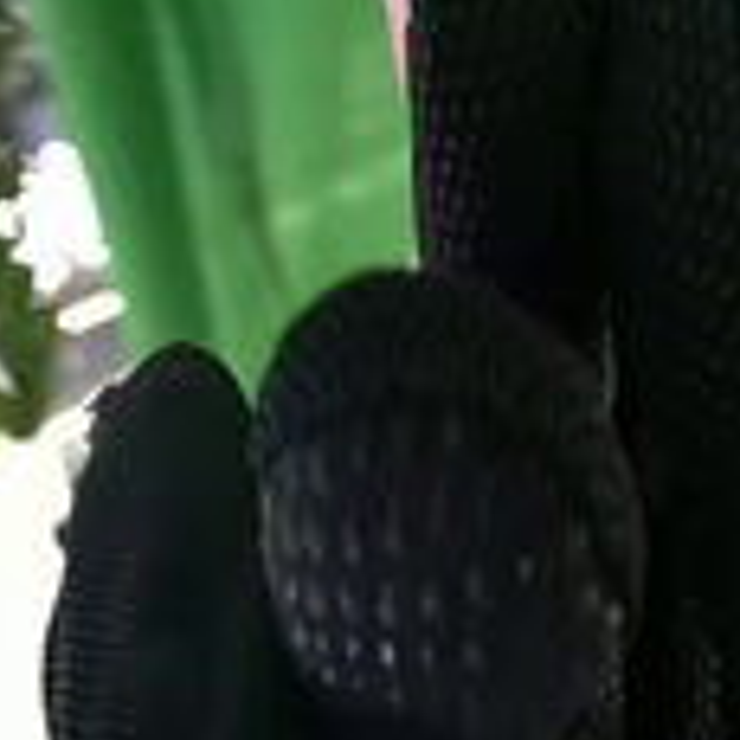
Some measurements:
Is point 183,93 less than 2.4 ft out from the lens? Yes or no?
no
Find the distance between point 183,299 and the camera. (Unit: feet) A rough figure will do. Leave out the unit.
4
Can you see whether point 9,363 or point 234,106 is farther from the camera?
point 9,363
